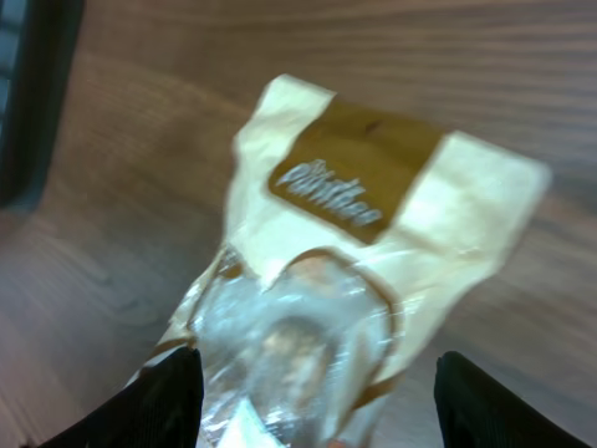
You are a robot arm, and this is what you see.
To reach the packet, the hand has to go right.
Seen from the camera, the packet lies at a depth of 18 cm.
